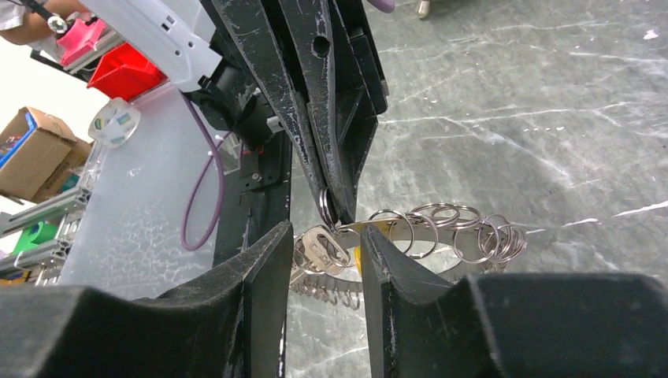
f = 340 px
Operator: How far does point (321, 267) lie from the point of view of this shot? Report lengths in metres. Leave out the unit.
Robot: 0.179
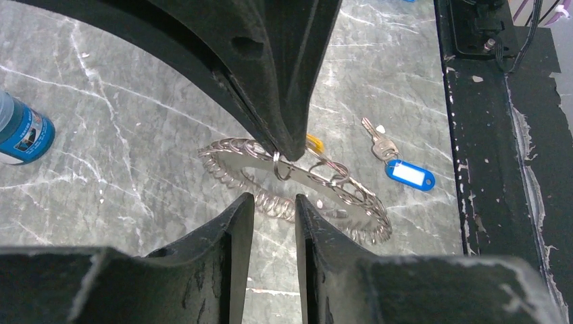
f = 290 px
Operator: How far does point (511, 26) lie from the point of view of this shot? Report lengths in metres. Leave out the unit.
Robot: 0.343
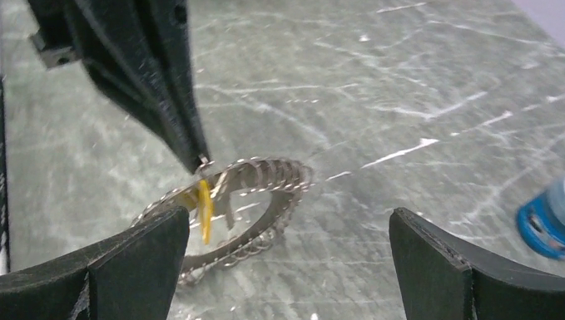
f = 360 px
Operator: How far does point (546, 35) lie from the point of view of this shot? Report lengths in metres. Leave out the unit.
Robot: 0.512
